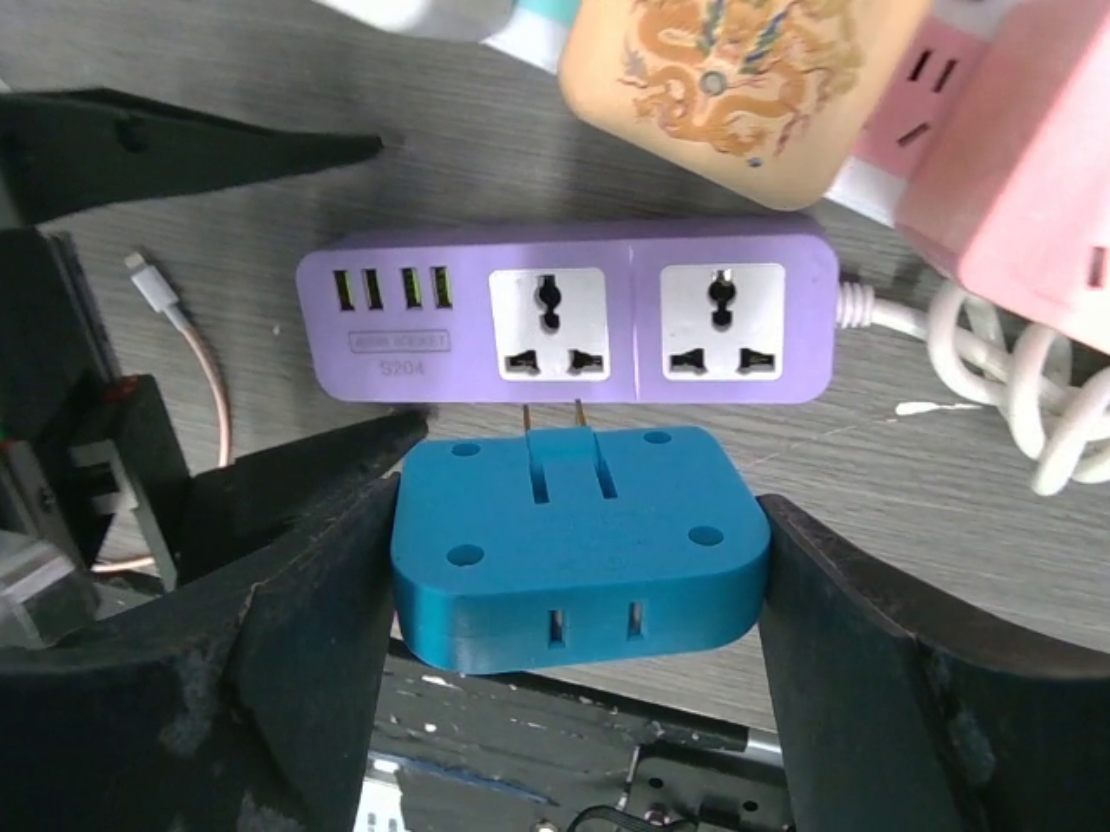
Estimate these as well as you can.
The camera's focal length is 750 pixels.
### Does the blue plug span less than 9 cm in width? Reply YES or NO.
YES

### The blue plug is the target. Does the purple power strip need to go farther from the camera or closer to it to reach it? Answer with one word.
closer

### I'm trying to figure out the layout here. Is the purple power strip on the left or the right of the blue plug in the photo?
left

